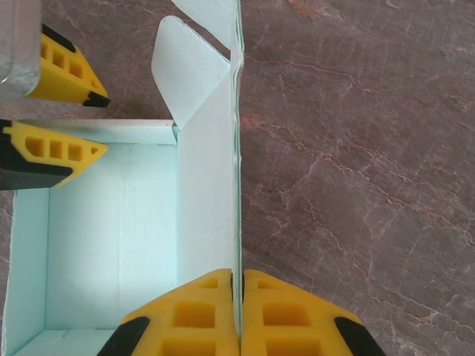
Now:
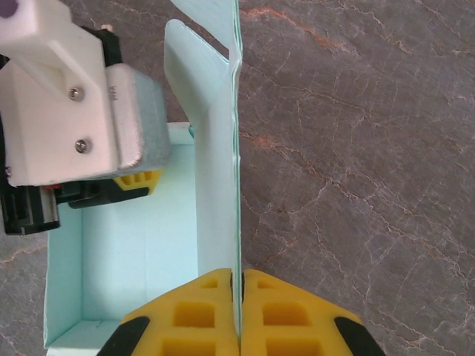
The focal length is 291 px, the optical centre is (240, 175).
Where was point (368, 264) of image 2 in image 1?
[368, 239]
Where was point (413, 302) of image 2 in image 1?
[420, 276]
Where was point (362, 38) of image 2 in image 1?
[344, 0]
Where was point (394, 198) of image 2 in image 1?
[392, 167]
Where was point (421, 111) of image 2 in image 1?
[415, 70]
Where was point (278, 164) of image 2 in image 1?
[265, 142]
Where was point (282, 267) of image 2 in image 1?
[277, 248]
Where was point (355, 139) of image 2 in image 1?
[344, 108]
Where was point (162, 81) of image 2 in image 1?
[142, 71]
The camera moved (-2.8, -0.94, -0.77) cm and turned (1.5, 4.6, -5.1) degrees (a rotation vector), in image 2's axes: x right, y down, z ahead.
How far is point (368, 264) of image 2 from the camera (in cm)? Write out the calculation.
Same point in image 1: (368, 239)
Lens distortion: small
Corrected for the turn = (368, 239) rotated by (-1.5, -4.6, 5.1) degrees = (335, 255)
Shift in x = 335 - 368 = -33 px
Pixels from centre = 335 - 240 = 95 px
Depth = (focal length · move right - pixels from centre · move ahead) / shift = (291 · (-2.8) - 95 · (-0.77)) / (-33) = (-814.8 - (-73.15)) / (-33) = -741.65 / (-33) = 22.5 cm
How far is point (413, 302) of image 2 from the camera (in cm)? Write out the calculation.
Same point in image 1: (420, 276)
Lens distortion: small
Corrected for the turn = (420, 276) rotated by (-1.5, -4.6, 5.1) degrees = (381, 294)
Shift in x = 381 - 413 = -32 px
Pixels from centre = 381 - 240 = 141 px
Depth = (focal length · move right - pixels from centre · move ahead) / shift = (291 · (-2.8) - 141 · (-0.77)) / (-32) = (-814.8 - (-108.57)) / (-32) = -706.23 / (-32) = 22.1 cm
